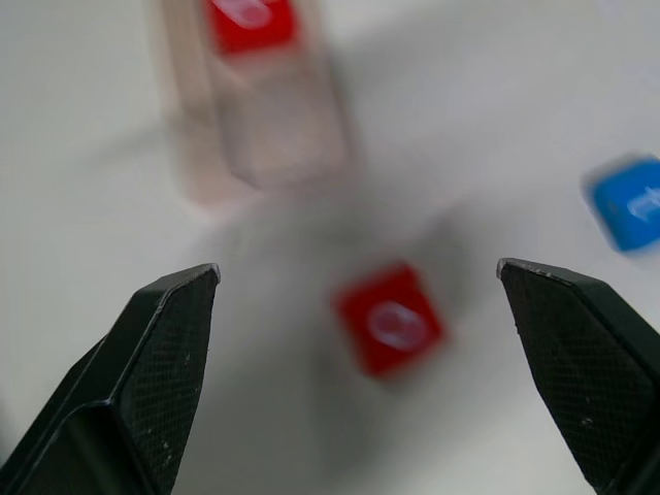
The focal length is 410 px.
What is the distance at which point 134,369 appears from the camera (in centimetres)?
6.1

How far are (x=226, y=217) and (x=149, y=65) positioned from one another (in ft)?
0.227

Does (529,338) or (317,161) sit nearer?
(529,338)

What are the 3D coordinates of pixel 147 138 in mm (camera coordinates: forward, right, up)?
(157, -69, 42)

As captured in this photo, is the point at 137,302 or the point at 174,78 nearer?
the point at 137,302

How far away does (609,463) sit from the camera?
0.065m

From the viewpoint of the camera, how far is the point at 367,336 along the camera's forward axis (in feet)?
0.456

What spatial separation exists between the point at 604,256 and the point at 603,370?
4.90 inches

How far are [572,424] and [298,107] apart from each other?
13.7 cm

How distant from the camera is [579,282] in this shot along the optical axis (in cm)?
7.5

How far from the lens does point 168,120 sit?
0.158 metres

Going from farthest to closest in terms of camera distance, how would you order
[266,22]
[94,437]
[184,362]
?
[266,22] → [184,362] → [94,437]

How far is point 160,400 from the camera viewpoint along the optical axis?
0.067m

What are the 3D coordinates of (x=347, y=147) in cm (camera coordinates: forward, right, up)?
(16.3, 0.8, 4.0)

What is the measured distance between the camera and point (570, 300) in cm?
7.4

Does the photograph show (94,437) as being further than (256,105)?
No

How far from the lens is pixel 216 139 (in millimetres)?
158

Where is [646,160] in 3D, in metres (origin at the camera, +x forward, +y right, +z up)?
(0.170, 0.135, 0.037)

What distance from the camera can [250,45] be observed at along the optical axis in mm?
155

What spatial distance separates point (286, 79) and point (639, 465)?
0.156 meters

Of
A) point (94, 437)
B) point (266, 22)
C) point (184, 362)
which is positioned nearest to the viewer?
point (94, 437)

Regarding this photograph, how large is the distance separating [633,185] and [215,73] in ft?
0.577

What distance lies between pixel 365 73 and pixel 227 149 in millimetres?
65
